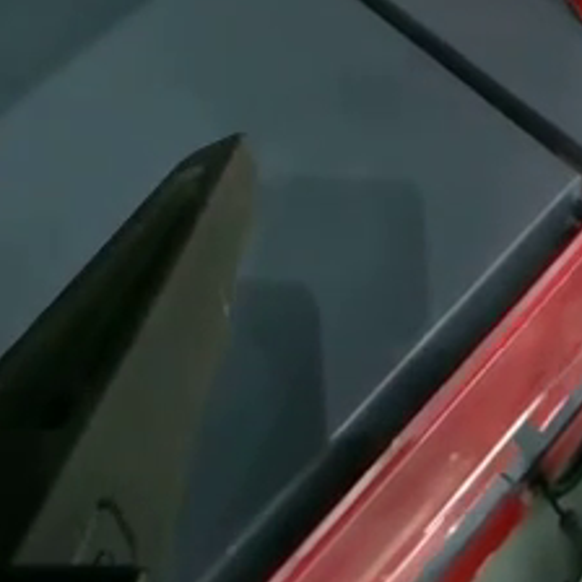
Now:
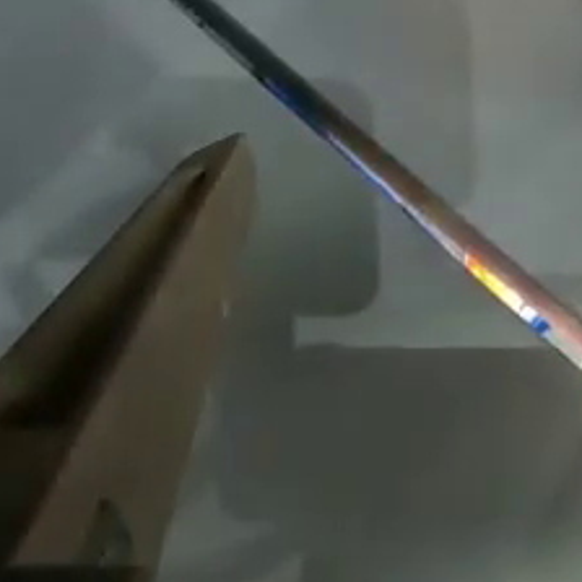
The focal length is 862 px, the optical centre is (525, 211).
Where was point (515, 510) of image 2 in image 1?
[434, 217]
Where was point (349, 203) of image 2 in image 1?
[332, 56]
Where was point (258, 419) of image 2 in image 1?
[277, 172]
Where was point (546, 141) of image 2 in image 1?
[454, 20]
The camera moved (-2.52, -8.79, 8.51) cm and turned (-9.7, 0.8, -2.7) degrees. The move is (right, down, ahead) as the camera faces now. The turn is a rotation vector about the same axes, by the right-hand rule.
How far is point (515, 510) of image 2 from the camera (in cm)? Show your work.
Match in image 1: (434, 217)
Lens distortion: small
Corrected for the turn = (434, 217) rotated by (9.7, -0.8, 2.7) degrees = (424, 65)
Shift in y = 65 - 510 = -445 px
Pixels from centre = 65 - 211 = -146 px
Depth = (focal length * move down - pixels from centre * move ahead) / shift = (862 * (-8.79) - (-146) * 8.51) / (-445) = (-7576.98 - (-1242.46)) / (-445) = -6334.52 / (-445) = 14.2 cm
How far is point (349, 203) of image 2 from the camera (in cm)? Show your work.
Match in image 1: (332, 56)
Lens distortion: small
Corrected for the turn = (332, 56) rotated by (9.7, -0.8, 2.7) degrees = (321, -112)
Shift in y = -112 - 203 = -315 px
Pixels from centre = -112 - 211 = -323 px
Depth = (focal length * move down - pixels from centre * move ahead) / shift = (862 * (-8.79) - (-323) * 8.51) / (-315) = (-7576.98 - (-2748.73)) / (-315) = -4828.25 / (-315) = 15.3 cm
